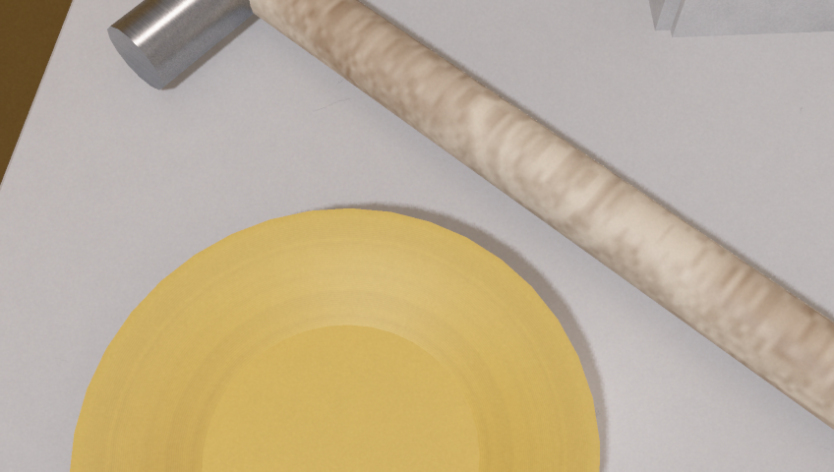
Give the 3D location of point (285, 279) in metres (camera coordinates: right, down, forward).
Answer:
(-0.040, 0.013, 0.275)

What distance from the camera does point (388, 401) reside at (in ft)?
0.87

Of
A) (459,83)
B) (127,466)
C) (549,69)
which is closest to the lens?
(127,466)

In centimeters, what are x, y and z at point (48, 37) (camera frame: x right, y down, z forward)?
(-32.2, -17.3, 79.4)

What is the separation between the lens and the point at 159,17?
306mm

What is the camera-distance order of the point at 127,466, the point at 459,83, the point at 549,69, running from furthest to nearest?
the point at 549,69 → the point at 459,83 → the point at 127,466

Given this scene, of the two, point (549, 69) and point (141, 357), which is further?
point (549, 69)

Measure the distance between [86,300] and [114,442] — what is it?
57mm

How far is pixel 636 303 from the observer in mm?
284

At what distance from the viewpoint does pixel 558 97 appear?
0.32 meters

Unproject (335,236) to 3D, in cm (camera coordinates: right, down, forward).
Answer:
(-2.5, 0.0, 27.6)

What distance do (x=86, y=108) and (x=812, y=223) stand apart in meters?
0.25

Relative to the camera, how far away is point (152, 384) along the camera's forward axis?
0.850 feet

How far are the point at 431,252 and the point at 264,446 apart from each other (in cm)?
7.5

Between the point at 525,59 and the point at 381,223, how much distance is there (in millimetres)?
95

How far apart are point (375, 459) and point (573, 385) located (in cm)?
6.0

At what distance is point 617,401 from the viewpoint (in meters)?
0.27

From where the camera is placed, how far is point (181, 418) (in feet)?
0.85

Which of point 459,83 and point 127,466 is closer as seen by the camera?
point 127,466

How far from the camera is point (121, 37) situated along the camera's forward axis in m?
0.31

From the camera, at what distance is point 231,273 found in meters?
0.27

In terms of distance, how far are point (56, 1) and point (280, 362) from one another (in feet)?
2.12

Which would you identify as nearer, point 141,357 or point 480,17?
point 141,357
